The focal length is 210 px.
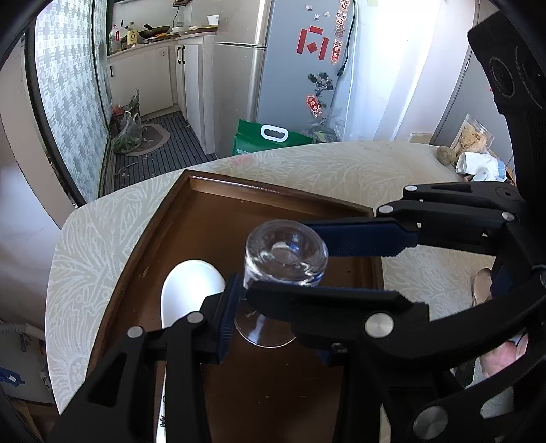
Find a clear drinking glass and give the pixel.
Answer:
(285, 254)

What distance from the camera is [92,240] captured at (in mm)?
151

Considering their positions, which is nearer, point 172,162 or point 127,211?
point 127,211

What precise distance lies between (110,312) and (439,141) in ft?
5.858

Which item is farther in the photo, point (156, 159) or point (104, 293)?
point (156, 159)

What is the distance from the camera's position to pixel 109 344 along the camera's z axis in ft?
0.280

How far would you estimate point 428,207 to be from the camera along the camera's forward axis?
73mm

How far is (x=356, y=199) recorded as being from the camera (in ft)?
0.740

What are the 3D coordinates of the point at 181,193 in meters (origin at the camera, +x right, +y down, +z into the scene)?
(-0.079, -0.028, 0.169)

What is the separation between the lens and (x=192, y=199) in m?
0.181

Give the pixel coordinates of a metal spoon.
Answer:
(481, 283)

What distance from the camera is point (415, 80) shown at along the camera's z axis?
0.568m

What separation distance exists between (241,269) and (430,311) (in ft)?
0.601

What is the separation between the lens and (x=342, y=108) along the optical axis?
2.595 feet

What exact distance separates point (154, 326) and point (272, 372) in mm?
81

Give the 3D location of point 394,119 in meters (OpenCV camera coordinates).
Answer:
(0.536, -0.465, 0.712)

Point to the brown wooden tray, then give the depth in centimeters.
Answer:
[212,218], 17.2 centimeters

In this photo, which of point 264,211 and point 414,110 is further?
point 414,110

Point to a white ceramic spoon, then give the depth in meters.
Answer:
[186,292], 0.113 meters

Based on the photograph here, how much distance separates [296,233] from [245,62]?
71.8cm

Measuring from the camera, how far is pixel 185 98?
1.204 m
